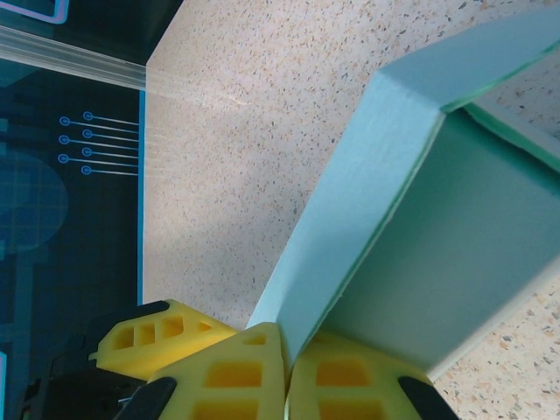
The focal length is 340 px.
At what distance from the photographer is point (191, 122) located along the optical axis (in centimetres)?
46.0

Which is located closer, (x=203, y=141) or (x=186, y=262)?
(x=203, y=141)

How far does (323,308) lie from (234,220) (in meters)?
0.285

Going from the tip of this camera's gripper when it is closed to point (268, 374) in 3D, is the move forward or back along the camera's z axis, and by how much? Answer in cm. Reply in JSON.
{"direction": "back", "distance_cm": 2.8}

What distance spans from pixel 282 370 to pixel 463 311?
0.054 m

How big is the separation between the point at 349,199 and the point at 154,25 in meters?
0.673

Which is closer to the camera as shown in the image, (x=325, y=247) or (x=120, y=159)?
(x=325, y=247)

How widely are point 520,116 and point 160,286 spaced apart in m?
0.518

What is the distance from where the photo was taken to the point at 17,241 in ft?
1.949

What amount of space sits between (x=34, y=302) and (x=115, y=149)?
32.3 centimetres

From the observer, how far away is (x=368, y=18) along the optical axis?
0.711 feet

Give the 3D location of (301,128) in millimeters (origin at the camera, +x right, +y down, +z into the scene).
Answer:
(16, -67, 268)

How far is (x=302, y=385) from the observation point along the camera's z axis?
61mm

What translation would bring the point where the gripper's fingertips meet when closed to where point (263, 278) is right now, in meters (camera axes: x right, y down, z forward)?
(-0.017, 0.023, 0.209)

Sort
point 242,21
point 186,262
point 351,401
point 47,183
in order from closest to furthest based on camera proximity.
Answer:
point 351,401 < point 242,21 < point 186,262 < point 47,183

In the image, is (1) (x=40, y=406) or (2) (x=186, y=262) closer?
(1) (x=40, y=406)

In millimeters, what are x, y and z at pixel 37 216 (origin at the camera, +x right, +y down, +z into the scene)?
(-443, 5, 615)

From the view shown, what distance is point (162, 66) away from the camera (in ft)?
1.932

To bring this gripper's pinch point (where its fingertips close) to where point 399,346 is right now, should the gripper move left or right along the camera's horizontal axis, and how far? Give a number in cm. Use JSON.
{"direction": "right", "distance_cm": 3.1}

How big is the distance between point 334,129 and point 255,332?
183mm

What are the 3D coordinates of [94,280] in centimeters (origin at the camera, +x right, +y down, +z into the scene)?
(-36.2, 12.9, 65.8)

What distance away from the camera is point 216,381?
0.227ft

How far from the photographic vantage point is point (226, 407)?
0.059m

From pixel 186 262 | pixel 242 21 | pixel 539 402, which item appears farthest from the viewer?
pixel 186 262

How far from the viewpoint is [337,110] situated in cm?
23.6

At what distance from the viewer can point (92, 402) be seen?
6.36 inches

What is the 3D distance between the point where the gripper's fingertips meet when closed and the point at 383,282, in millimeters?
32
